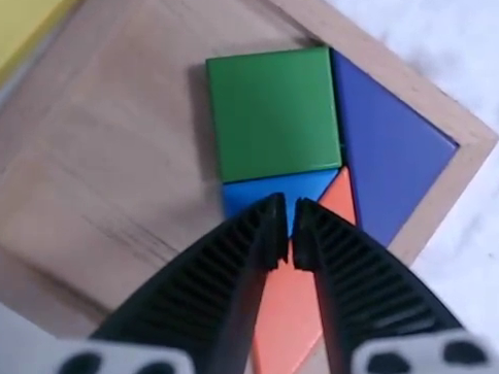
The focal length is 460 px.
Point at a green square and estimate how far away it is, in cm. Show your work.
Location: (272, 98)
Opposite edges: (267, 53), (282, 174)
Size in pixels = sqrt((282 - 267)**2 + (174 - 53)**2) = 122 px
Physical size ~ 3.5 cm
Distance = focal length * physical size / size in pixels = 460 * 3.5 / 122 = 13.2 cm
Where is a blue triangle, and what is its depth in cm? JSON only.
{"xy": [240, 195], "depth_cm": 13.5}
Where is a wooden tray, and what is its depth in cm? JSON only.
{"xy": [96, 184], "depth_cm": 13.5}
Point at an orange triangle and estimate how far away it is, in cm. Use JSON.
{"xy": [288, 327], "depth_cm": 13.9}
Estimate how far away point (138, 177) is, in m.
0.137
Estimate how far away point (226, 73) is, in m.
0.131
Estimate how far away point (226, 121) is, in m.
0.131
